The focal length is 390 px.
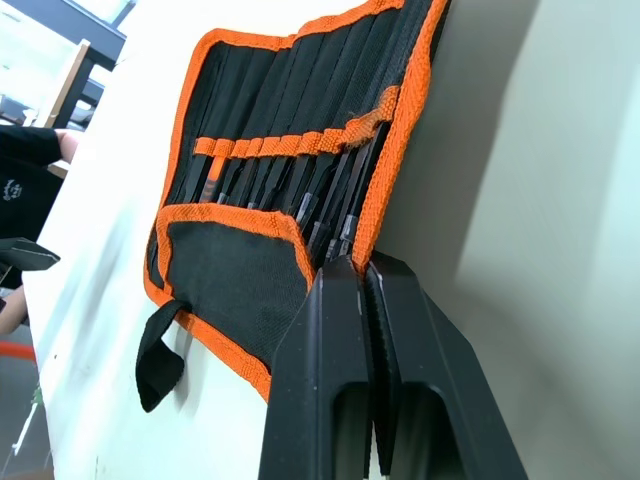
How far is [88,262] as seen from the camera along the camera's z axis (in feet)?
1.20

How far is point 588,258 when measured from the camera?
0.274 feet

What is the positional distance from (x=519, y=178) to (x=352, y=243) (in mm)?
46

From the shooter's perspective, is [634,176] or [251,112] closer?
[634,176]

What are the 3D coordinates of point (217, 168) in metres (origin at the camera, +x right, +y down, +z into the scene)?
(-0.051, -0.034, 0.199)

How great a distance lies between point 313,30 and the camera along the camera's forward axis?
17.6 centimetres

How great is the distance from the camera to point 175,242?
0.691 feet

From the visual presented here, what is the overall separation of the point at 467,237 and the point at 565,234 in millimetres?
22

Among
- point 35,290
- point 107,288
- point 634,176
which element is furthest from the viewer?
point 35,290

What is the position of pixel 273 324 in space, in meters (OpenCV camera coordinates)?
(-0.015, 0.029, 0.129)

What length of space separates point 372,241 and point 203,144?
0.15 m

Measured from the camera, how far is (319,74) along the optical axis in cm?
16.2

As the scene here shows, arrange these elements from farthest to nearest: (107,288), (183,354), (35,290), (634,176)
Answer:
(35,290)
(107,288)
(183,354)
(634,176)

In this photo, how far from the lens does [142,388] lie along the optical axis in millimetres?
173

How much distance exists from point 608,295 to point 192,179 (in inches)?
7.46

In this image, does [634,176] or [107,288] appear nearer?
[634,176]

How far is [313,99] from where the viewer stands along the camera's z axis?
6.25 inches

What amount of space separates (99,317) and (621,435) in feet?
1.05

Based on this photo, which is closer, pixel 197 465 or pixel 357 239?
pixel 357 239

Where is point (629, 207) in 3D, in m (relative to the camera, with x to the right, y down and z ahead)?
(0.065, -0.006, 0.081)

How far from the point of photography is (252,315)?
14.1 cm

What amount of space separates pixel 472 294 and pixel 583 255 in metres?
0.03

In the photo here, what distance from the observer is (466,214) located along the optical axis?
4.09 inches
